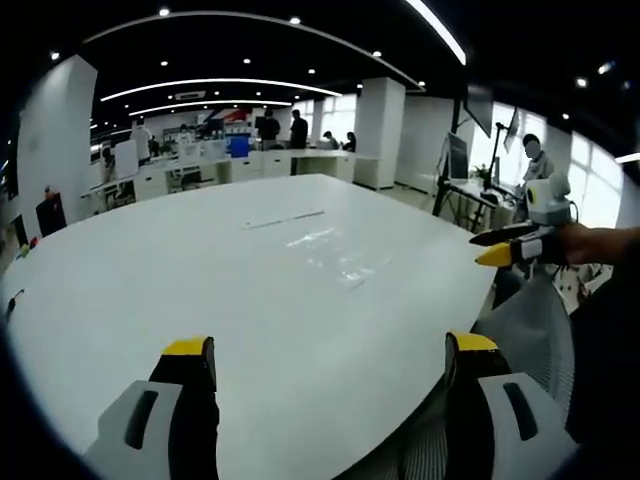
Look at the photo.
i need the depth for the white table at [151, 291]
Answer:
~310 mm
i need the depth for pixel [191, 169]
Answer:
~3545 mm
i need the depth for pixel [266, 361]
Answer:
~243 mm
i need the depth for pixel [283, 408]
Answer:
~185 mm
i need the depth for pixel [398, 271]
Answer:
~460 mm
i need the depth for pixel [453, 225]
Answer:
~778 mm
